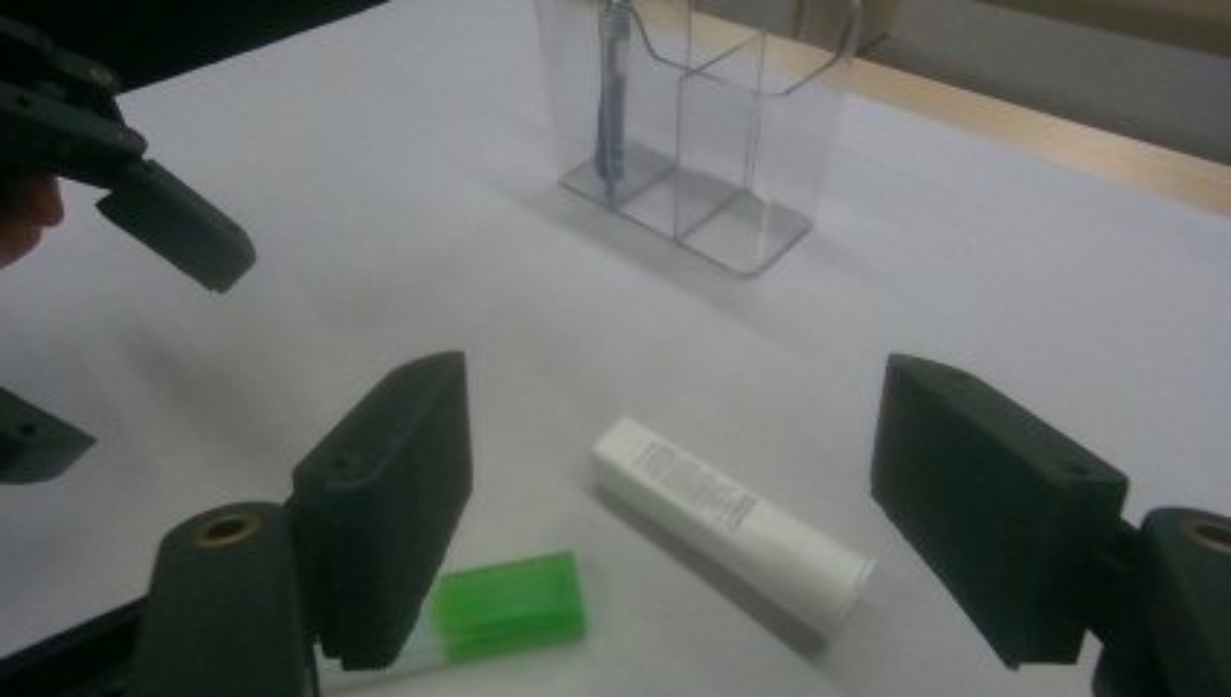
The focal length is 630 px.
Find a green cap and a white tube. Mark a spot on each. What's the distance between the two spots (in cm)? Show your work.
Green cap: pixel (506, 605), depth ≈ 17.5 cm
White tube: pixel (808, 573), depth ≈ 16.9 cm
Gap in the image plane ≈ 8.3 cm
Depth gap = 17.5 - 16.9 = 0.6 cm
Straight-line distance = √(gap in the image plane² + depth gap²) = √(8.3² + 0.6²) = 8.3 cm
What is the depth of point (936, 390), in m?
0.086
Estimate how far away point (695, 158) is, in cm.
26.1
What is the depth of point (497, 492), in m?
0.217
